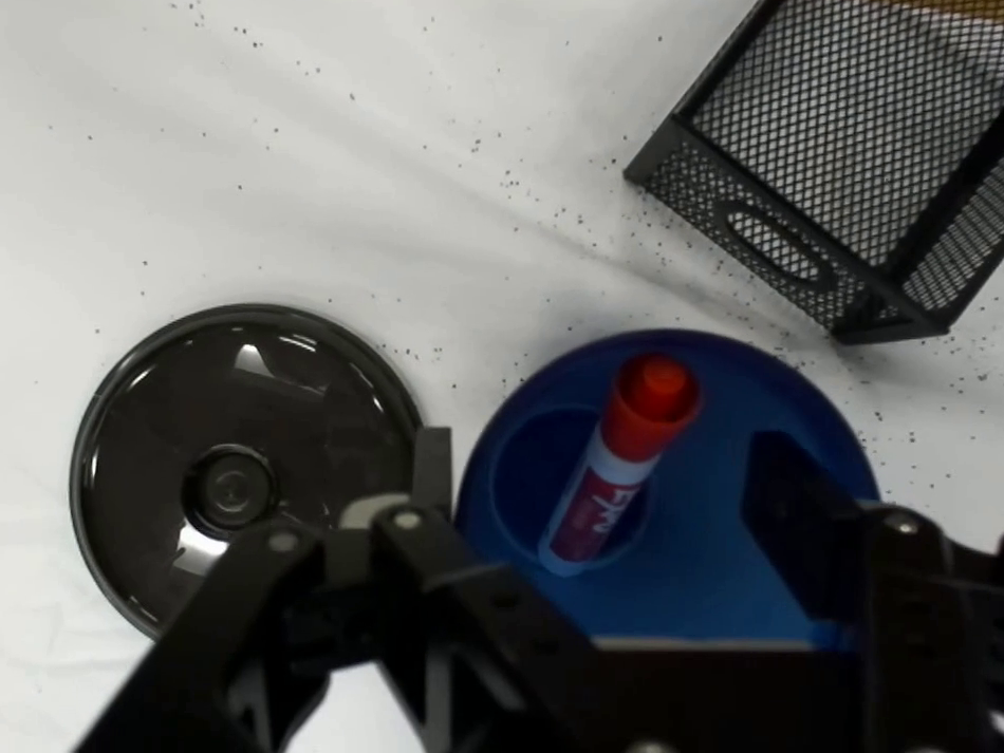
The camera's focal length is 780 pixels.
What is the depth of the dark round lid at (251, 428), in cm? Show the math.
True span ≈ 11.6 cm
Endpoints: (75, 533), (376, 354)
Span in pixels = √((376 - 75)² + (533 - 354)²) = 350 px
Depth = focal length · true span / span in pixels = 780 · 11.6 / 350 = 25.9 cm
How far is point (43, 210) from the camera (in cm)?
26.6
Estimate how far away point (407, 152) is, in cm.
26.7
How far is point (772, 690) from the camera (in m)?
0.09
